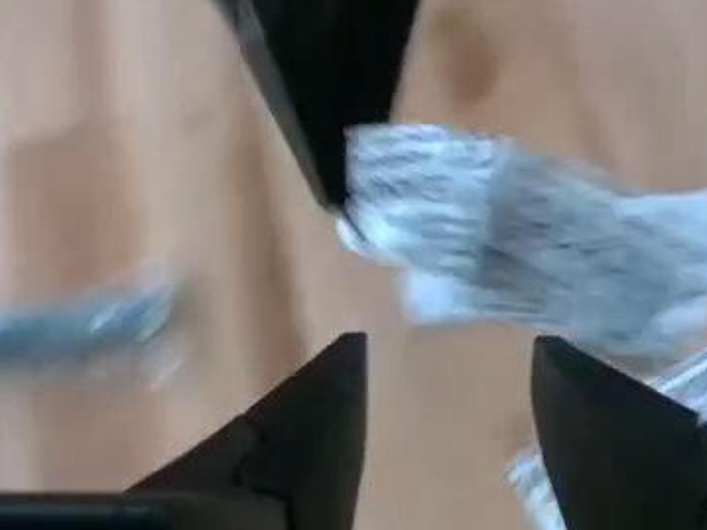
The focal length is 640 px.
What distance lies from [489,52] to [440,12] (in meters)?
0.020

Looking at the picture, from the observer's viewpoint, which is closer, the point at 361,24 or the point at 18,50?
the point at 361,24

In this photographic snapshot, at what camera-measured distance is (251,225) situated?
19.2cm

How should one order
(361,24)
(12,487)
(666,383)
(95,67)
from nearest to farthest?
(361,24), (666,383), (12,487), (95,67)

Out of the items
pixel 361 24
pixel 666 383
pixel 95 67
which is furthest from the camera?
pixel 95 67

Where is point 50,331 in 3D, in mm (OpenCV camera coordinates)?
(-85, 19, 185)

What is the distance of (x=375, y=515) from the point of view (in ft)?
0.564

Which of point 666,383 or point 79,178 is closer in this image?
point 666,383

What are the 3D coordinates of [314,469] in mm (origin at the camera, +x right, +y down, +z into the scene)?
(-4, 21, 66)

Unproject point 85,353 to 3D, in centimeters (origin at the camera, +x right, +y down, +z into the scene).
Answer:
(-7.6, 2.5, 18.8)

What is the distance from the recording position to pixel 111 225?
199 mm

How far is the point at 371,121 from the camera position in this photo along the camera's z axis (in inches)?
4.58

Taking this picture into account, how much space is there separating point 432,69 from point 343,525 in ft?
0.478

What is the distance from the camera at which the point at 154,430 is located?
0.607ft

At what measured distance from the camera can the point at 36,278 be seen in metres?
0.199

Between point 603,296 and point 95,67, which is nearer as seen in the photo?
point 603,296

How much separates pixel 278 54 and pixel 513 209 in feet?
0.162

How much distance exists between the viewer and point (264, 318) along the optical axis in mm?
186

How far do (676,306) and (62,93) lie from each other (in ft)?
0.625

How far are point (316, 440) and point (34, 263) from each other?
16.2 centimetres

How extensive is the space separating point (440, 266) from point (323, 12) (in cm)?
4.9

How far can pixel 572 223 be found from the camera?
0.119 m

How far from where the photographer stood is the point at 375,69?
113 millimetres
